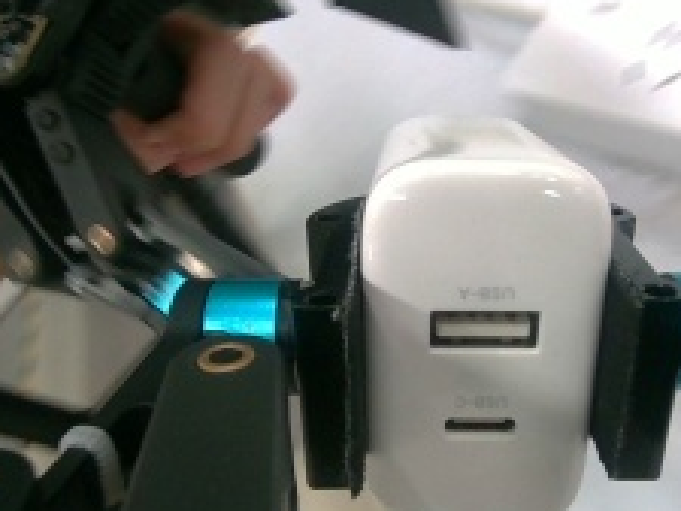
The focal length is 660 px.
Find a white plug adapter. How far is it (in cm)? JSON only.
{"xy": [485, 213], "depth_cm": 8.6}
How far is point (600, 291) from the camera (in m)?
0.090
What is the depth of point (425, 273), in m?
0.089
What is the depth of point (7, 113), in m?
0.167
